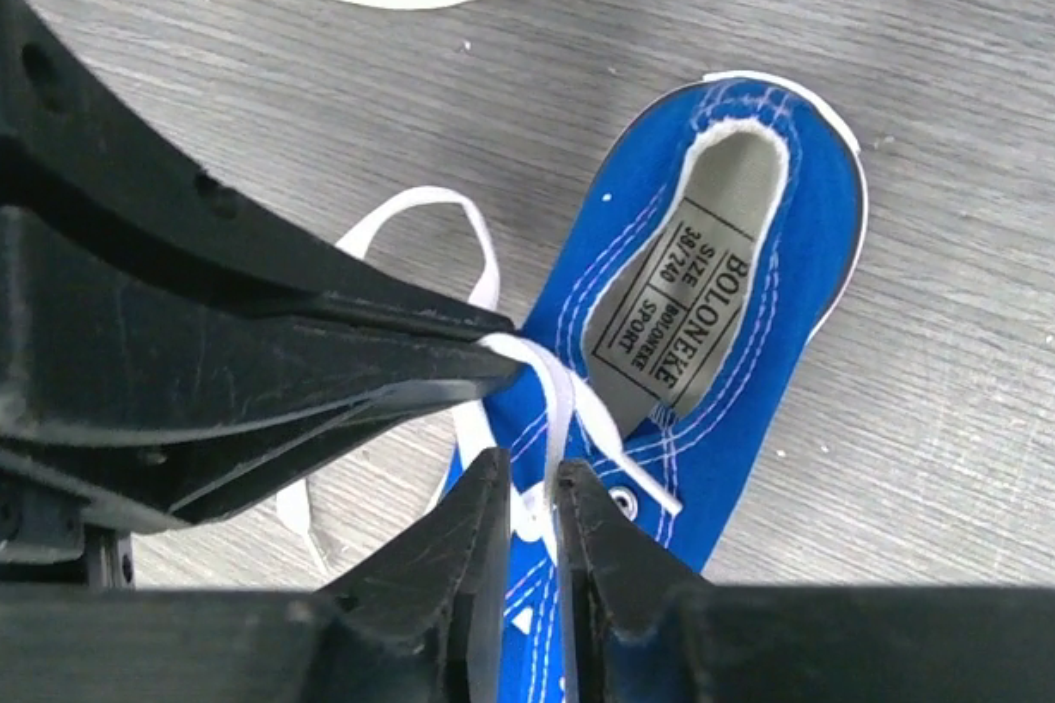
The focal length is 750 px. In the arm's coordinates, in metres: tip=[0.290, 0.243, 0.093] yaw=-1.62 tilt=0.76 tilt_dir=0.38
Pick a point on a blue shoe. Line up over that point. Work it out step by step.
Blue shoe: pixel (700, 275)
Where the gripper would land: (565, 439)
Gap right in the image ≈ 0.027 m
Gap up in the image ≈ 0.036 m
Image right, in the arm's axes = (cos(yaw), sin(yaw)) = (cos(-1.62), sin(-1.62)) = (-0.049, -0.999)
Image up, in the arm's axes = (-sin(yaw), cos(yaw)) = (0.999, -0.049)
Move = gap right × image right + gap up × image up = 0.027 × (-0.049, -0.999) + 0.036 × (0.999, -0.049) = (0.035, -0.029) m
Target = tip + move = (0.290, 0.243) + (0.035, -0.029) = (0.325, 0.214) m
Length of the move = √(0.035² + (-0.029)²) = 0.045 m
Lined up to begin with (within 0.02 m)? 0.045 ≥ 0.02, so no
